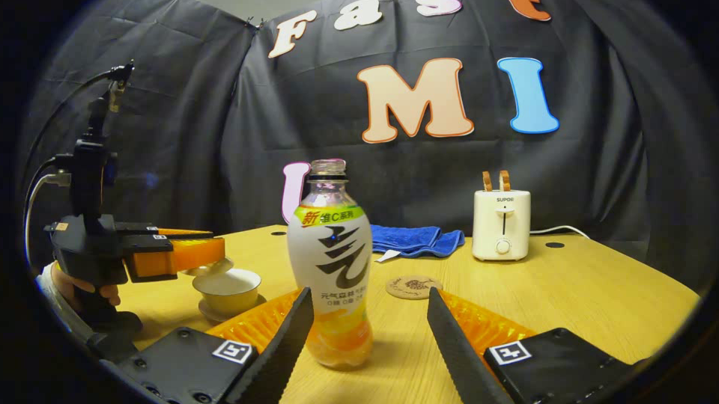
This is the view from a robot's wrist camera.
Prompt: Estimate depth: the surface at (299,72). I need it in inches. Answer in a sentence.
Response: The surface at (299,72) lies at roughly 37.0 inches from the camera.

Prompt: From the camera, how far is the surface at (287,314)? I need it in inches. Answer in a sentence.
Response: The surface at (287,314) lies at roughly 4.4 inches from the camera.

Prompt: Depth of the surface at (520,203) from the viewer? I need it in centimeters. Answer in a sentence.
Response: The camera is separated from the surface at (520,203) by 40.6 centimeters.

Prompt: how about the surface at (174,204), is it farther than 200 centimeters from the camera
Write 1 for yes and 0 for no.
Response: 0

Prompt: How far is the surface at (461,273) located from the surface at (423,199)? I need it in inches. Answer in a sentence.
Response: The 3D distance between the surface at (461,273) and the surface at (423,199) comes to 16.5 inches.

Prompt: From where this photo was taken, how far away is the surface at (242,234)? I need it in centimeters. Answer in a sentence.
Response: From the lens, the surface at (242,234) is about 79.2 centimeters away.

